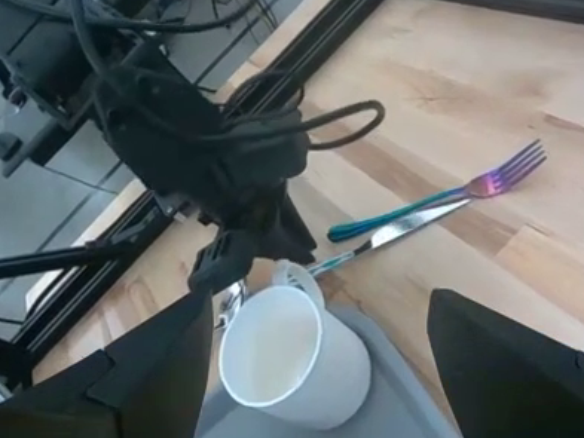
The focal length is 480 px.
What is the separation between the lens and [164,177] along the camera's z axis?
276 mm

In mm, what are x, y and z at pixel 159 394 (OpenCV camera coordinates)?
(-20, 26, 71)

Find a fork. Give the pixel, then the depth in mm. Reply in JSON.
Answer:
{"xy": [488, 186], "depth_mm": 410}

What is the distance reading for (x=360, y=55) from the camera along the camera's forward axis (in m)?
0.617

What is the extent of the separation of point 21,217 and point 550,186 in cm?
357.9

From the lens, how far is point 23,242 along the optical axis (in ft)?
10.071

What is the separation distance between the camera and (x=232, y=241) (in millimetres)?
337

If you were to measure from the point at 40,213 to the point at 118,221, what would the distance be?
9.278 feet

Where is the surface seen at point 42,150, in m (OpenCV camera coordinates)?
(-0.547, -0.150, 1.039)

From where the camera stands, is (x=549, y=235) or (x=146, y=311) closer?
(x=549, y=235)

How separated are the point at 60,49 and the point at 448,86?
1.202 feet

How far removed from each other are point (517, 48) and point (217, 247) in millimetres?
354

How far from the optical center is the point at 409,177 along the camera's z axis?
0.465 metres

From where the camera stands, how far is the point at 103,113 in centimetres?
25.7

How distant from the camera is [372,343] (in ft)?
1.242

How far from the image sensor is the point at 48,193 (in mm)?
3266

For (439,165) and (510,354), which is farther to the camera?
(439,165)

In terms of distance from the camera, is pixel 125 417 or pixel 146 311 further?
pixel 146 311
